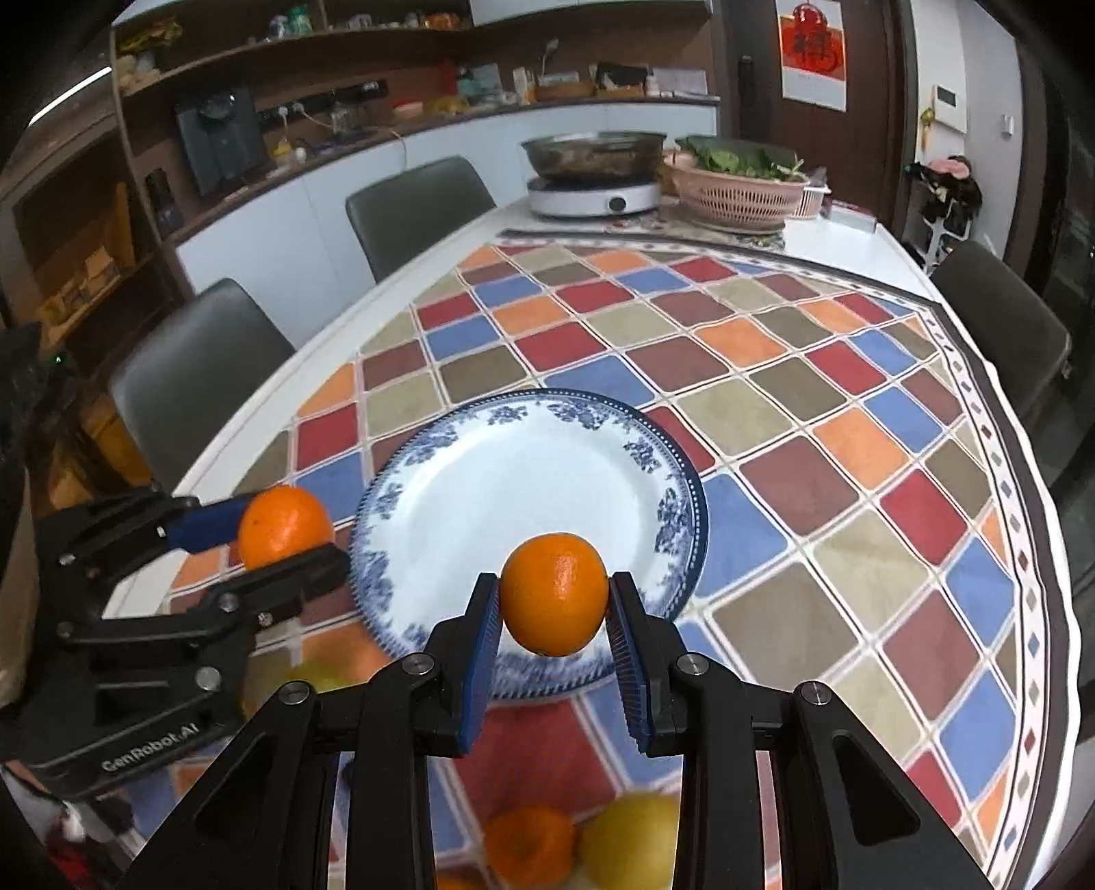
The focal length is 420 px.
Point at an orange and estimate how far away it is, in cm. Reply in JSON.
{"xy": [553, 588], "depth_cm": 9.9}
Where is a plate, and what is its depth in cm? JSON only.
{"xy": [511, 467], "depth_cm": 28.1}
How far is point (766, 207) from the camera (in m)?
0.47
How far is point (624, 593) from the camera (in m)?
0.10
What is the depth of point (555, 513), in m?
0.25
